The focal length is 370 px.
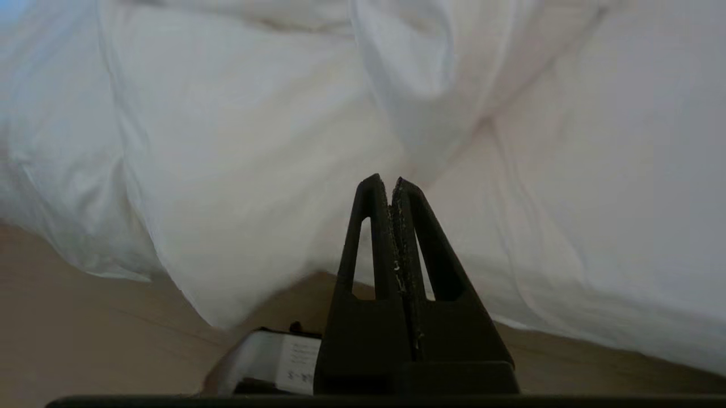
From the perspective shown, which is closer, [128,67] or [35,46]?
[128,67]

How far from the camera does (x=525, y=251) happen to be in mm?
341

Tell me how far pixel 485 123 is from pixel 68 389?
1480 millimetres

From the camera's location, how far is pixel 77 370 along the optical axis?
115.6cm

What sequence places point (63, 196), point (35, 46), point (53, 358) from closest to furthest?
point (63, 196), point (35, 46), point (53, 358)

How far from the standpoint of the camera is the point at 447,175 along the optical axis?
0.37 m

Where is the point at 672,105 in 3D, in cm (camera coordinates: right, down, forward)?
(27.8, -9.0, 32.7)

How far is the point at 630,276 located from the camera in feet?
1.02

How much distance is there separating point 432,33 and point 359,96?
124 mm

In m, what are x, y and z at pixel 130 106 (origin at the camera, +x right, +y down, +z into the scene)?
(-0.248, -0.103, 0.383)

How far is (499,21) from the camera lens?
0.20m

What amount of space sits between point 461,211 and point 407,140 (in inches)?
5.10

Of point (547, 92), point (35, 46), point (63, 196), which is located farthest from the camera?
point (35, 46)

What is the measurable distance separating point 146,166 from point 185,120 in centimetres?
7.0

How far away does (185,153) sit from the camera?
0.37 meters

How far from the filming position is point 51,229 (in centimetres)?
69.3

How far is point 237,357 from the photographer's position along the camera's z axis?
0.72 meters

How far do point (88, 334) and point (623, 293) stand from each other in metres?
1.47

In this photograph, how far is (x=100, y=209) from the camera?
52.1 centimetres

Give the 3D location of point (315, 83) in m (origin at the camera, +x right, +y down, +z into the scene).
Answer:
(-0.045, -0.111, 0.336)

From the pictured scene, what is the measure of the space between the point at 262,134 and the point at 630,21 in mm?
379

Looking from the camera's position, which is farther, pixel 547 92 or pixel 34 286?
pixel 34 286

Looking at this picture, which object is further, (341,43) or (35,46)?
(35,46)
